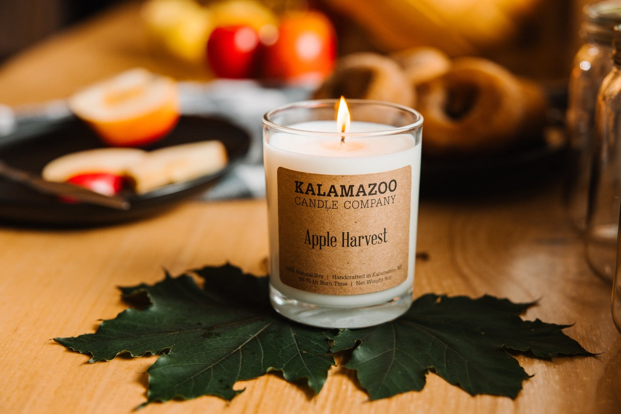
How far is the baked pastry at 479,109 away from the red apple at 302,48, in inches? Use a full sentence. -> distance from the baked pastry at 479,109 to the red apple at 302,48 is roughly 14.1 in
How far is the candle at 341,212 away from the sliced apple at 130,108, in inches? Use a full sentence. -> distance from the candle at 341,212 to the sliced apple at 130,108 is roughly 11.7 in
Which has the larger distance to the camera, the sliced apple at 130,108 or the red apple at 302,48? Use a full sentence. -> Comparing how far the sliced apple at 130,108 and the red apple at 302,48 are from the camera, the farther is the red apple.
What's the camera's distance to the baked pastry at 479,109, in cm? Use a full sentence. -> The estimated depth of the baked pastry at 479,109 from the camera is 59.8 cm.
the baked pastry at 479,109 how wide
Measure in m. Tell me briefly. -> The baked pastry at 479,109 has a width of 0.080 m.
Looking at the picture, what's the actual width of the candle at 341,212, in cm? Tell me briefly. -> The candle at 341,212 measures 7.1 cm across.
